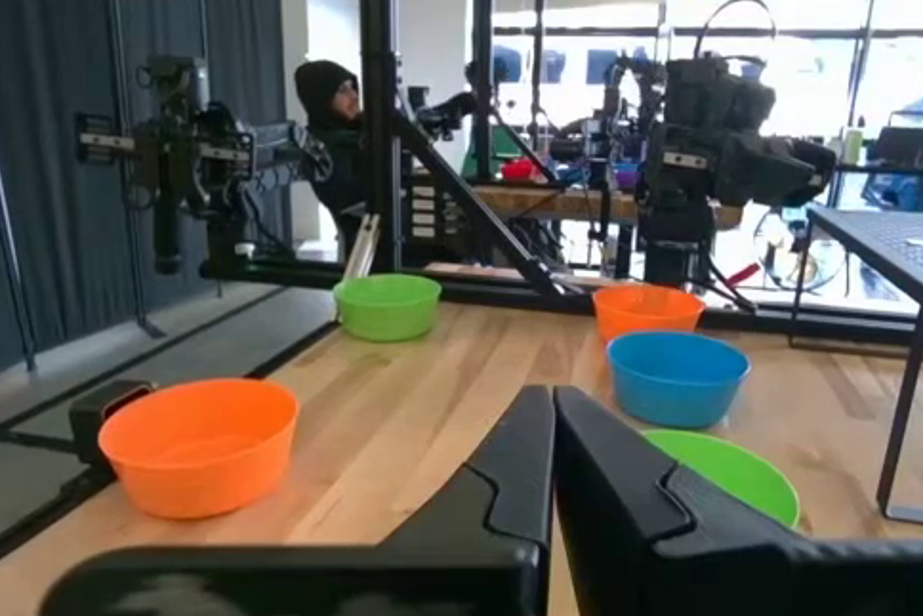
The green bowl @ (388, 300) is roughly 10.5 cm across.
From the lens, the blue mini bowl @ (676, 390) is about 48.7 cm away.
Measured from the camera, the green bowl @ (388, 300) is 72.3 cm away.
